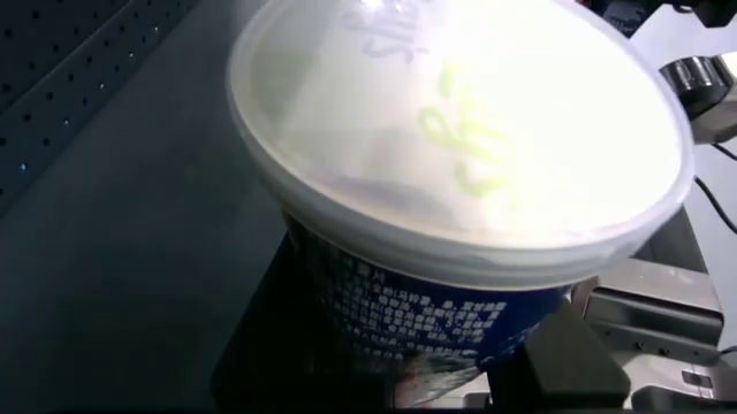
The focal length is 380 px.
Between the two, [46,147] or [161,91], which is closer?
[46,147]

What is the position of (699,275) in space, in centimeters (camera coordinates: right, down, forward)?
(40.1, 7.6, 45.3)

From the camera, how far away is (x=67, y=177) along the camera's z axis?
29.5 cm

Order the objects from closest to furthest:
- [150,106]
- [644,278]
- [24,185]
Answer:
1. [24,185]
2. [150,106]
3. [644,278]

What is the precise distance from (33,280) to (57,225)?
0.04 m

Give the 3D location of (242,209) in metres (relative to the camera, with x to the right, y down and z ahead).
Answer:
(-0.097, -0.002, 0.294)

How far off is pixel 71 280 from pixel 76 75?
0.17 metres

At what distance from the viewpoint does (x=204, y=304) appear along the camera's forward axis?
248 millimetres

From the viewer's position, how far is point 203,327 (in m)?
0.24

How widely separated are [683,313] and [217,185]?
506 mm

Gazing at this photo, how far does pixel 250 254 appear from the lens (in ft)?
0.89

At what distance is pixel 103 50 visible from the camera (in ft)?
1.07

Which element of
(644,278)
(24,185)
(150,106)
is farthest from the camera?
(644,278)

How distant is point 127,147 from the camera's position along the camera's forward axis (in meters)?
0.32

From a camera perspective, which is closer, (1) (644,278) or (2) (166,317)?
(2) (166,317)

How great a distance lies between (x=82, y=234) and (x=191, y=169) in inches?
3.50

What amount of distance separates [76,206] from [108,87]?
0.13 m

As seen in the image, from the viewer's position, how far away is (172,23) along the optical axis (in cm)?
41.7

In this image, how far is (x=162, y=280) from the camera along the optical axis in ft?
0.84

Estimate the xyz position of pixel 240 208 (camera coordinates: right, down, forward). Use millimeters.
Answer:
(-98, -3, 294)

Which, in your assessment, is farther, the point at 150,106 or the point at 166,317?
the point at 150,106

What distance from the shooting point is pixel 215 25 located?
445mm

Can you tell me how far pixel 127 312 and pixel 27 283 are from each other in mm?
69
